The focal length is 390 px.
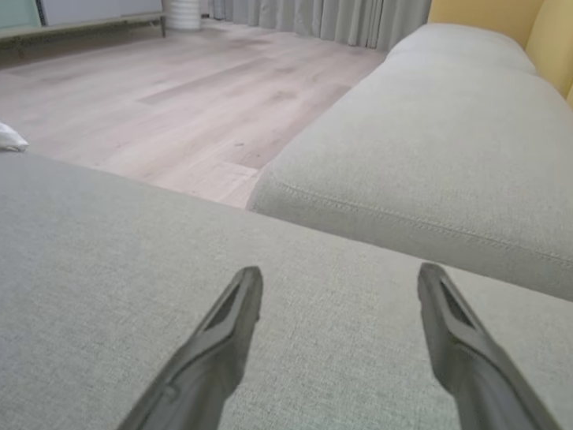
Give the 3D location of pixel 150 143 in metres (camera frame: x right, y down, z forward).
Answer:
(-0.457, -0.238, 1.406)

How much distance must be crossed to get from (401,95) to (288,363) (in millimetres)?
690

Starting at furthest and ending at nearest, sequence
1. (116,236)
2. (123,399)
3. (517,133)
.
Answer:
1. (517,133)
2. (116,236)
3. (123,399)

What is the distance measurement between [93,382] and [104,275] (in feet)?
0.279

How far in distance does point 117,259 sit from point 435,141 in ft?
1.509

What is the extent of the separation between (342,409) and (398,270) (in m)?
0.145

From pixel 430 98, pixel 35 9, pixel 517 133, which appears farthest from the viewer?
pixel 35 9

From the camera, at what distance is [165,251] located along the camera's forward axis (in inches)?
11.62

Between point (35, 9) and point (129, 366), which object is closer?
point (129, 366)

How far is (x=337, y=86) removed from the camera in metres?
2.228

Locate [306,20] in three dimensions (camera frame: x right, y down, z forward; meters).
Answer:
(0.191, -1.735, 3.594)

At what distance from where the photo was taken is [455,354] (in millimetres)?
73

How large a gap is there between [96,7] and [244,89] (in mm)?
1053

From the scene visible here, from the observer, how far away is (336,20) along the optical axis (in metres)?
3.483

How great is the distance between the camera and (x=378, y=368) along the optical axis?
20.9 centimetres

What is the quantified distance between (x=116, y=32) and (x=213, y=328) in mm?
3377

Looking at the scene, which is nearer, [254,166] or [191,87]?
[254,166]

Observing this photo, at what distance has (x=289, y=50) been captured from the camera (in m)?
2.968

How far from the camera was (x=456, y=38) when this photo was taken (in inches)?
66.30

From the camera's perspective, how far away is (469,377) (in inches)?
2.69

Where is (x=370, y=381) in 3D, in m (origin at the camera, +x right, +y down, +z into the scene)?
(0.045, 0.090, 0.200)

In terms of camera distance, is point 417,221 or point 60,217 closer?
point 60,217

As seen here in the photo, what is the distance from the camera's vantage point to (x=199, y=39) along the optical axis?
3.045m
